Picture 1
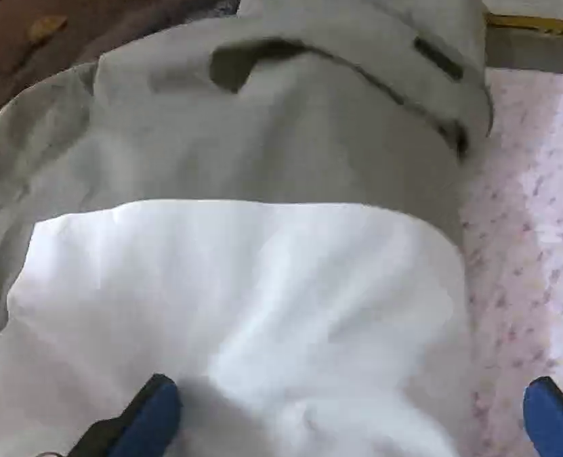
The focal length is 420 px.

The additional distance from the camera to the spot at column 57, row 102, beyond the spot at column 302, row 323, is eleven centimetres.
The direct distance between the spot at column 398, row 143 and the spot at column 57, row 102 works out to twenty centimetres.
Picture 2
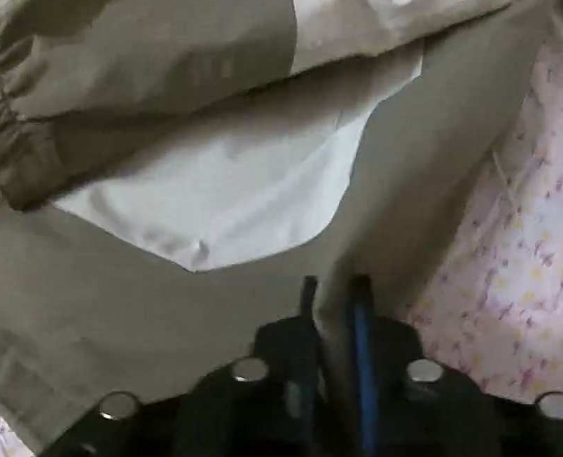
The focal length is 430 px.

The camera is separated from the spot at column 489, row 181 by sixteen centimetres.
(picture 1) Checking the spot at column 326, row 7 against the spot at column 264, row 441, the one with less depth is the spot at column 264, row 441.
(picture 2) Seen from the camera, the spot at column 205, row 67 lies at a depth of seventeen centimetres.
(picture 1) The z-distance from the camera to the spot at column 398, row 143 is fifteen centimetres.
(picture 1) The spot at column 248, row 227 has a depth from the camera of twelve centimetres.
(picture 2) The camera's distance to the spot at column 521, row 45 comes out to fifteen centimetres.
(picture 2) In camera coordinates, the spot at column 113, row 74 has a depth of seventeen centimetres.
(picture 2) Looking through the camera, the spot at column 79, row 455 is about six centimetres away.
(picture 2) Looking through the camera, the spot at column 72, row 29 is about eighteen centimetres away.
